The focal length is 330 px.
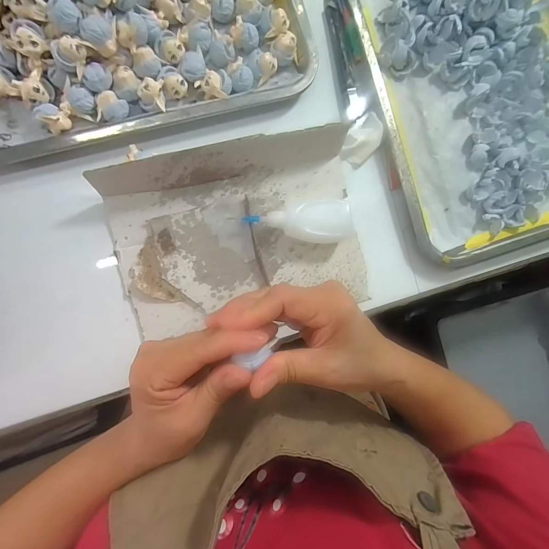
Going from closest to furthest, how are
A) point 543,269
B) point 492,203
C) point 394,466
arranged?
point 394,466, point 492,203, point 543,269

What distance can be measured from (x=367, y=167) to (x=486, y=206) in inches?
5.49

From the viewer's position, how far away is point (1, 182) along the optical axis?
29.4 cm

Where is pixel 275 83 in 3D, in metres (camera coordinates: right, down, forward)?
(0.001, -0.195, 0.335)

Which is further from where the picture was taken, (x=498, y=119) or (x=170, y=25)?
(x=498, y=119)

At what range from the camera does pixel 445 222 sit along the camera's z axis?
0.36m

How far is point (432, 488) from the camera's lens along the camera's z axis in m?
0.23

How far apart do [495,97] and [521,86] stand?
3.3cm

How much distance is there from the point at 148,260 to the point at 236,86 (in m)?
0.19

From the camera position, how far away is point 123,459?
0.755ft

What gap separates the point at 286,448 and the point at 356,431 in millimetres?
89

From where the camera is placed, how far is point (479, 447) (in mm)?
286

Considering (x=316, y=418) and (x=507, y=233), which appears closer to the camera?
(x=316, y=418)

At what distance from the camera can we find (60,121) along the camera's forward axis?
0.942 ft

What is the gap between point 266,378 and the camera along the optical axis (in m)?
0.20

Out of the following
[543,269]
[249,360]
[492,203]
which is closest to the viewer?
[249,360]

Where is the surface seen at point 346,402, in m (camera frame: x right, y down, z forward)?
(0.067, 0.119, 0.304)

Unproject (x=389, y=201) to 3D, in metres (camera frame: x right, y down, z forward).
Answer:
(0.126, -0.080, 0.357)

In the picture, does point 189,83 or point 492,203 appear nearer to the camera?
point 189,83

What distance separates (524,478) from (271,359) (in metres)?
0.22

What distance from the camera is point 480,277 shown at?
1.246 feet

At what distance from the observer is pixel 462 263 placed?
35.1cm

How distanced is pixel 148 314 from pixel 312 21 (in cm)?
34.8
